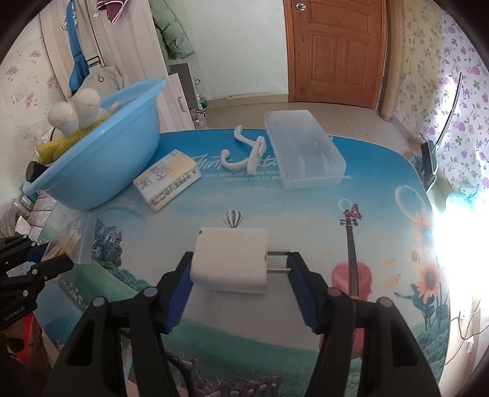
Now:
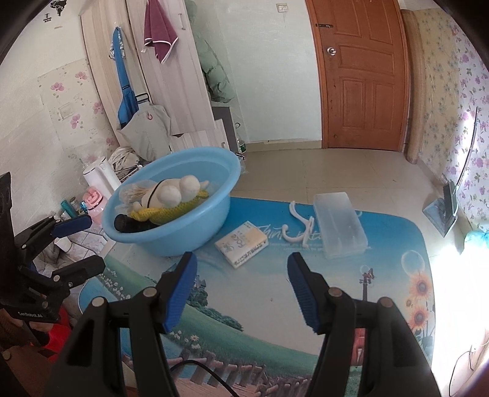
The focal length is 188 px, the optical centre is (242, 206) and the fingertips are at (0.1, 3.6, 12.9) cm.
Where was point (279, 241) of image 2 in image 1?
[217, 171]
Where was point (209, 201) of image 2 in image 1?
[112, 119]
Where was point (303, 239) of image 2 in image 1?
[248, 163]
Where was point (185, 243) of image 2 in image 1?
[99, 186]
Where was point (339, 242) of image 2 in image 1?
[301, 163]
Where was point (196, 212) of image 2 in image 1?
[93, 134]
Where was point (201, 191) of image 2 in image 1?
[108, 113]
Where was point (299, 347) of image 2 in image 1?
[245, 333]
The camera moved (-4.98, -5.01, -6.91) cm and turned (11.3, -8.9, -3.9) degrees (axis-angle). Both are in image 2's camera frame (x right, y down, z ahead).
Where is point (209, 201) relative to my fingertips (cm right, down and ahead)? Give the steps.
In image 1: (112, 119)
Lens distortion: too large to triangulate
Depth by eye ≈ 21.6 cm
Right of the camera = (x − centre x) × depth ÷ focal length = (209 − 242) × 21.6 ÷ 188 = -3.8 cm
Down from the camera = (y − centre y) × depth ÷ focal length = (201 − 206) × 21.6 ÷ 188 = -0.6 cm
Offset = (right, down, depth) − fingertips = (-3.8, -0.6, 21.6) − (0.1, 3.6, 12.9) = (-3.9, -4.2, 8.7) cm
Between the fingers? no
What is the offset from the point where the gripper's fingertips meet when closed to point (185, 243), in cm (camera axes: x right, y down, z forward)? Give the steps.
In image 1: (99, 186)
Lens distortion: too large to triangulate
Depth by eye ≈ 25.0 cm
Right of the camera ≈ -7.9 cm
Down from the camera ≈ 5.2 cm
Offset = (right, down, depth) − fingertips = (-7.9, 5.2, 25.0) − (0.1, 3.6, 12.9) = (-8.0, 1.6, 12.1) cm
Between the fingers? no
